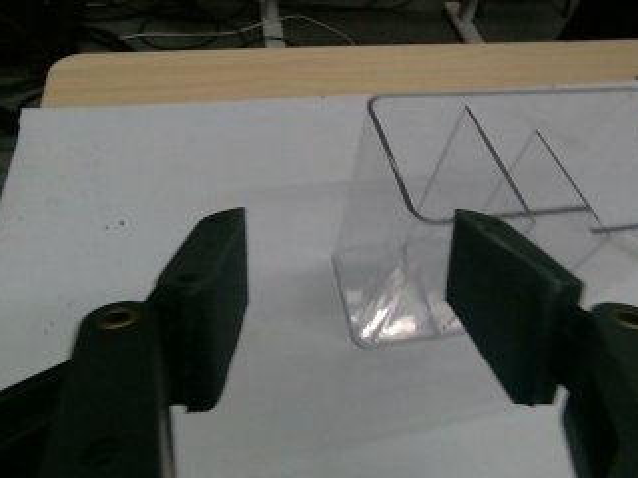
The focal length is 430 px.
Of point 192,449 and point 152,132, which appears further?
point 152,132

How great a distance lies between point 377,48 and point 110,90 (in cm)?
23.6

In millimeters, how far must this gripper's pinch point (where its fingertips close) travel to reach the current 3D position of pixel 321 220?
146

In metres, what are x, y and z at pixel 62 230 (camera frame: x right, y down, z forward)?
(-0.139, -0.005, 0.235)

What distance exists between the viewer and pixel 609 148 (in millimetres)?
193

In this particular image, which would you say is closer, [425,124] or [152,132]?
[425,124]

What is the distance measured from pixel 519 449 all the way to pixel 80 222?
249 millimetres

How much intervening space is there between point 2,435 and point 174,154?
23.1cm

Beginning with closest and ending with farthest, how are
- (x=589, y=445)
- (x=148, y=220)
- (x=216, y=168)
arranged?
(x=589, y=445) < (x=148, y=220) < (x=216, y=168)

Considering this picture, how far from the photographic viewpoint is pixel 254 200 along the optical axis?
10.23 inches

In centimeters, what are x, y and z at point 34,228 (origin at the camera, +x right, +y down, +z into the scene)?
(-15.4, -0.6, 23.3)

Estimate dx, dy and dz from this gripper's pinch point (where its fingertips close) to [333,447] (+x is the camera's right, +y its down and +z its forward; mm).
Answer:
(-4, 88, 74)

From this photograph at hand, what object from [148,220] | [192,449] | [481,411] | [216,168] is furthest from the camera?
[216,168]

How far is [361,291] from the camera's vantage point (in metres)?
0.226

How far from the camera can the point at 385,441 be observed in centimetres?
18.9

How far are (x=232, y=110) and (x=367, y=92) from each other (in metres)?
0.123

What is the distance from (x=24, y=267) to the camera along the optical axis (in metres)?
0.219

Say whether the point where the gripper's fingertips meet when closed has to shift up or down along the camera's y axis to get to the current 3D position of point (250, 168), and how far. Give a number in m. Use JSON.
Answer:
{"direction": "up", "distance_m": 0.047}

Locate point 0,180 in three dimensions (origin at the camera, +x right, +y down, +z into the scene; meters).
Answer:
(-0.801, -0.148, 1.086)

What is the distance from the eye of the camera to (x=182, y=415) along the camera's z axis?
0.186m

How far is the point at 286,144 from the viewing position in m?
0.291

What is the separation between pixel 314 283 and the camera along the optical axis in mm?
231

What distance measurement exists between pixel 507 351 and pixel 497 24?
1.821 metres

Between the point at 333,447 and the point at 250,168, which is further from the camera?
the point at 250,168

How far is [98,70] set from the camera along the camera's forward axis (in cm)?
34.8

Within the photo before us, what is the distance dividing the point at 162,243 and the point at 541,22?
6.178 ft

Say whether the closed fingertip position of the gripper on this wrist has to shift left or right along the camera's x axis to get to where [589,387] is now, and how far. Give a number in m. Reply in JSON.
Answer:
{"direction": "right", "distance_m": 0.034}
